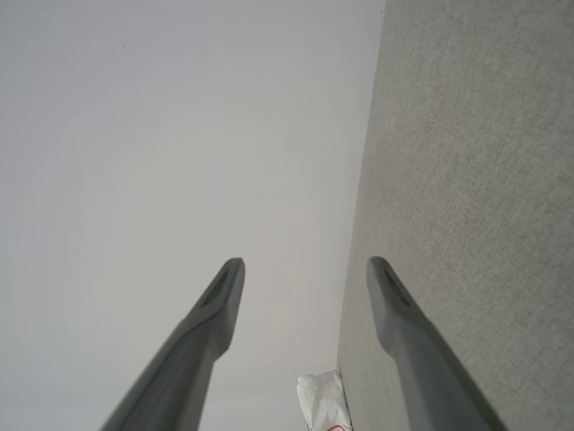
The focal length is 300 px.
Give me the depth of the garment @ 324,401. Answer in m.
0.516 metres
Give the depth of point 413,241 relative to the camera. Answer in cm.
23.4 centimetres
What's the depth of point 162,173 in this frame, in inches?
21.7 inches
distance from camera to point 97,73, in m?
0.473 metres
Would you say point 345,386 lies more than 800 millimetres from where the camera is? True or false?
False
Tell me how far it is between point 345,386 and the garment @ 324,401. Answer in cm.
4.5 centimetres
